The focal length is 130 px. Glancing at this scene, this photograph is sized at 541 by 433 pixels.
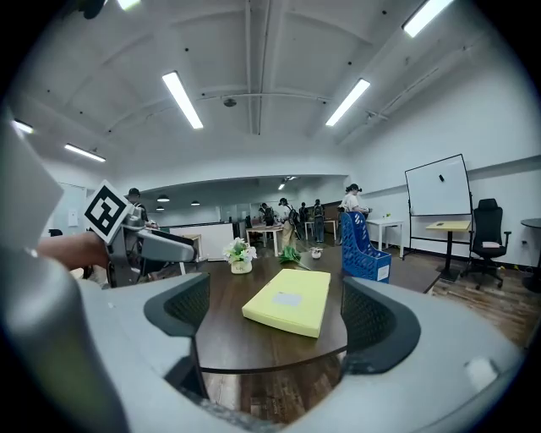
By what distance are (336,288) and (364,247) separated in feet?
0.854

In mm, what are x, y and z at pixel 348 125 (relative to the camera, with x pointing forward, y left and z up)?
(2690, -2023, 2369)

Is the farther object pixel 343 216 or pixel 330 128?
pixel 330 128

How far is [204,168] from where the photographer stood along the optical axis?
9.864 feet

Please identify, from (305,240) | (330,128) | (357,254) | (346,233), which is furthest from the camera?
(305,240)

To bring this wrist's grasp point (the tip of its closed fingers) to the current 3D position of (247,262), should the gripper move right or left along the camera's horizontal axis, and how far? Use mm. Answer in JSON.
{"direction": "left", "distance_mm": 140}

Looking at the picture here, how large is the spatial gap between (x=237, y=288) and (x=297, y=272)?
0.950 ft

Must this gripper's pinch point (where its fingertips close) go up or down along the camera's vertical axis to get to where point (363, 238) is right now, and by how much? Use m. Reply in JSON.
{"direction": "down", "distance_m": 0.064}

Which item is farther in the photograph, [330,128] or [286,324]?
[330,128]

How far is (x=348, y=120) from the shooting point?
247.1 centimetres

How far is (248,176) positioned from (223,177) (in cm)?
65.6

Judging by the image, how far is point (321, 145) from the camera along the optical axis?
3.387 m

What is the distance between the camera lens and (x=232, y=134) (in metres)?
3.077

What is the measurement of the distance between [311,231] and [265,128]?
444.1 cm

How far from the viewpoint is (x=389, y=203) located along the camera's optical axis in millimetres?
2380

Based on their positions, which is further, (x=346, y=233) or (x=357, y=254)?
(x=346, y=233)

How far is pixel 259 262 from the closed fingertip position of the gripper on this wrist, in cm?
81.6

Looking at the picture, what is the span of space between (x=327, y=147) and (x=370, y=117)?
1.650 metres

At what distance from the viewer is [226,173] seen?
3088 mm

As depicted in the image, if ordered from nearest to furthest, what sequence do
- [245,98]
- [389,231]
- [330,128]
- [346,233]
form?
[346,233], [245,98], [389,231], [330,128]

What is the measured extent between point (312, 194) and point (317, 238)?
2.388 metres

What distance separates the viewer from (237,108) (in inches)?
90.06

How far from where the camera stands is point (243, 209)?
5.567 metres

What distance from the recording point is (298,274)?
544 millimetres

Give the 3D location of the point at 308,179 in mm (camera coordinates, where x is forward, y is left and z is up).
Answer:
(5830, -1684, 1654)

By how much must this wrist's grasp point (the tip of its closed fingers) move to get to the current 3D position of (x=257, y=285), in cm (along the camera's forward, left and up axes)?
(44.5, 6.5, -28.1)

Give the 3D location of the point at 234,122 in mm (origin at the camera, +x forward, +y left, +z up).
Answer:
(2726, 960, 2322)
